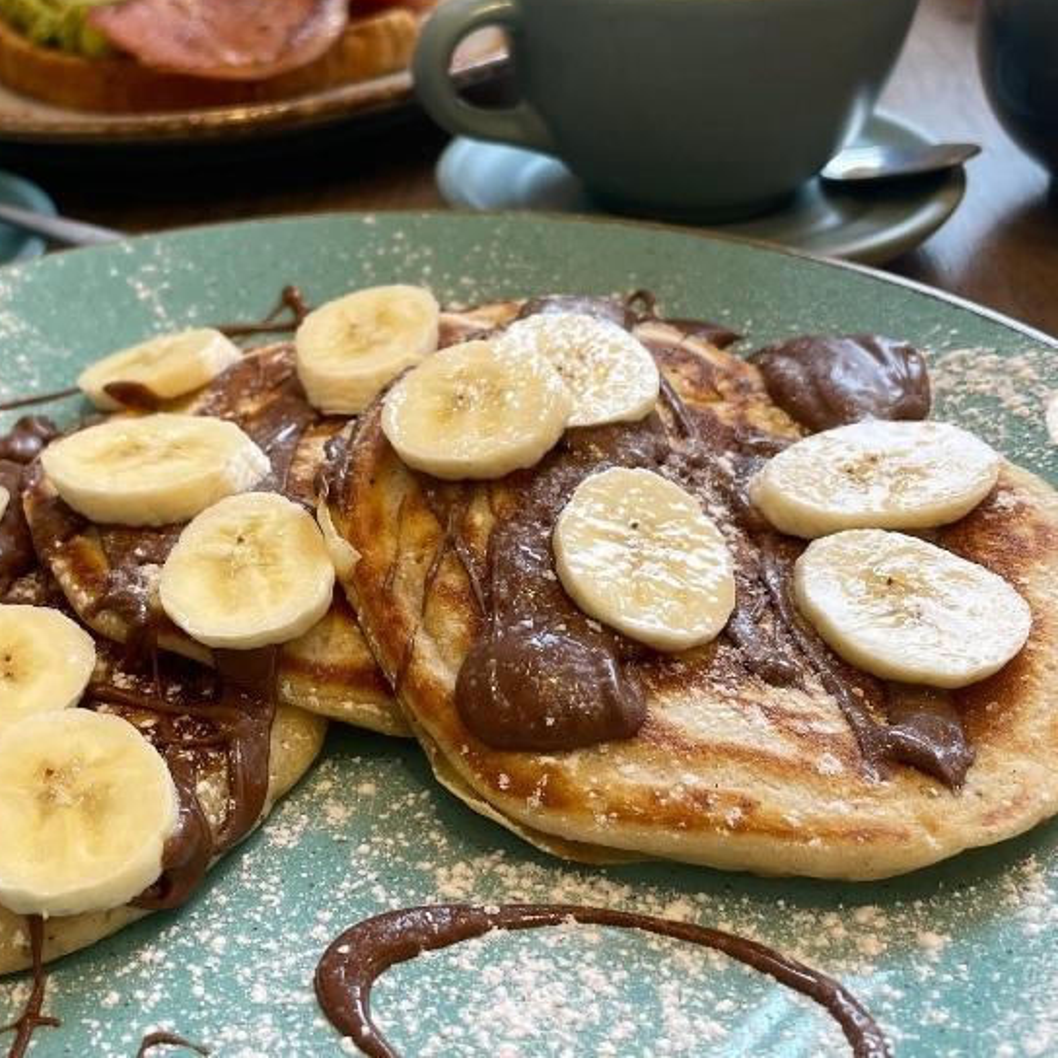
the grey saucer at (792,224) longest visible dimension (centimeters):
13.0
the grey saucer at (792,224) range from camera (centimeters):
54.5
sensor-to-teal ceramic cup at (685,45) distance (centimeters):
52.4
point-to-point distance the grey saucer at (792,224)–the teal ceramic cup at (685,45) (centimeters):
5.5
